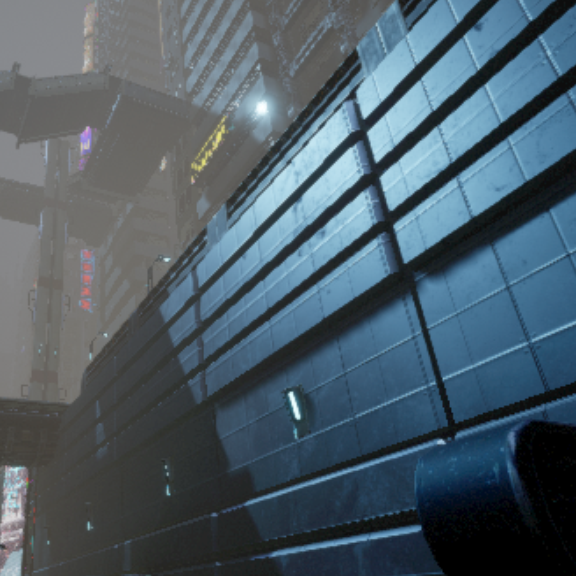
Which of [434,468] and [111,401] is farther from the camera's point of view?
[111,401]

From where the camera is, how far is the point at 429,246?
8148 millimetres

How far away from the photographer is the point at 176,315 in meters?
14.8

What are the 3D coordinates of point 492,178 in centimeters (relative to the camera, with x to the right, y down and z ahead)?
(243, -134, 755)

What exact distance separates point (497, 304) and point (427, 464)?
4.78m

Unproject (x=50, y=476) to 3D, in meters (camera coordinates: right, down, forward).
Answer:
(-10.39, 8.25, 22.79)

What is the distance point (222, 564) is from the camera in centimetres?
1082

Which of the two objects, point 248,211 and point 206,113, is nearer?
point 248,211

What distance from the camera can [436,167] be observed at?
8.32 metres

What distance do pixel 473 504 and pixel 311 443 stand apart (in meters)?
7.18

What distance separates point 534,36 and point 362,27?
26621 millimetres

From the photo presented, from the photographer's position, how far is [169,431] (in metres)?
14.2

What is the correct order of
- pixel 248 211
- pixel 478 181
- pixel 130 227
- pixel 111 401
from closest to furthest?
pixel 478 181 → pixel 248 211 → pixel 111 401 → pixel 130 227

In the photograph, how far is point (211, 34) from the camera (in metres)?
42.3

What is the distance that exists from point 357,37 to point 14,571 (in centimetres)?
3234

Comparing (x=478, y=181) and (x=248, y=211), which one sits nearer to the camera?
(x=478, y=181)

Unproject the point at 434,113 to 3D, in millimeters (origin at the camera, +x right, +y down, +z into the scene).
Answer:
(1979, -2463, 8573)

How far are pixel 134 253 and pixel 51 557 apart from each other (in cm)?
3615

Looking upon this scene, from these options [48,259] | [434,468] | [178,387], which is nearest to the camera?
[434,468]

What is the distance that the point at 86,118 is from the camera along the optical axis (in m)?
42.3

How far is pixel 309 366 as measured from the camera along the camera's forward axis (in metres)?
10.1

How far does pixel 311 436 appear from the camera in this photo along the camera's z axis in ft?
31.9

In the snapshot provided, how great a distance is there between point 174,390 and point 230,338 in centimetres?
317
